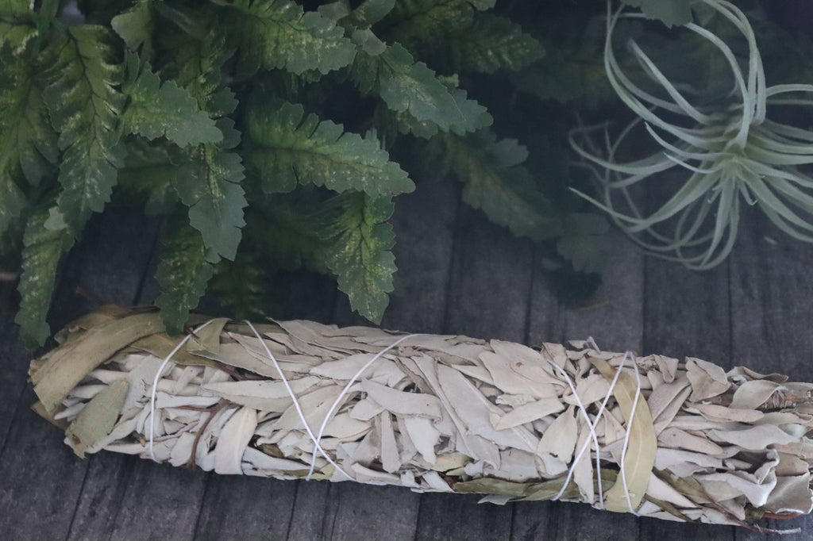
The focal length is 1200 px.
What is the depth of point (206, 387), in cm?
40.1
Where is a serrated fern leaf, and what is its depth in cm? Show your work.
Position in the image: (83, 117)
Edge pixels: (80, 228), (83, 26)
Size in the image = sqrt((83 - 80)^2 + (228 - 26)^2) = 202 px
Actual size: about 6.5 cm
Depth = focal length * actual size / size in the image = 1200 * 6.5 / 202 = 38.6 cm
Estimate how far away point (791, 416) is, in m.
0.389
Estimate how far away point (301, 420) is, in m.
0.396
